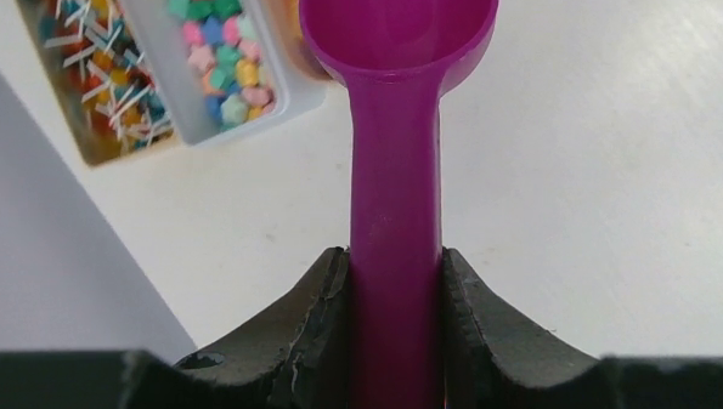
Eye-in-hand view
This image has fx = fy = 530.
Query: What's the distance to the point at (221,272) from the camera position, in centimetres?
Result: 51.1
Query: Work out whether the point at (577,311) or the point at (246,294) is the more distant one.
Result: point at (246,294)
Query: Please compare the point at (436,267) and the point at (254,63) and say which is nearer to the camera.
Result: point at (436,267)
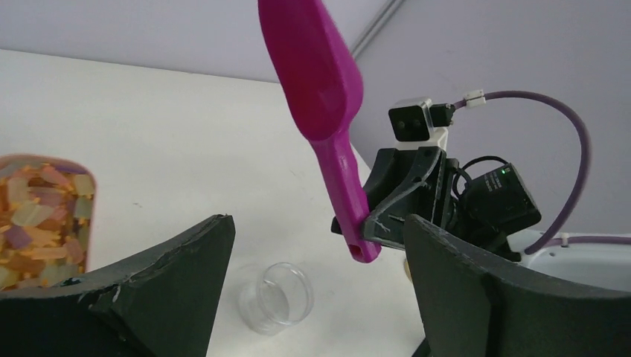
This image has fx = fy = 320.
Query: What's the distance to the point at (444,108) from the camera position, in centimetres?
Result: 32.5
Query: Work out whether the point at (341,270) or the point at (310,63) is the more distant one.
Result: point at (341,270)
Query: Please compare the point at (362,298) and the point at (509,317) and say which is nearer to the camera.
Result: point at (509,317)
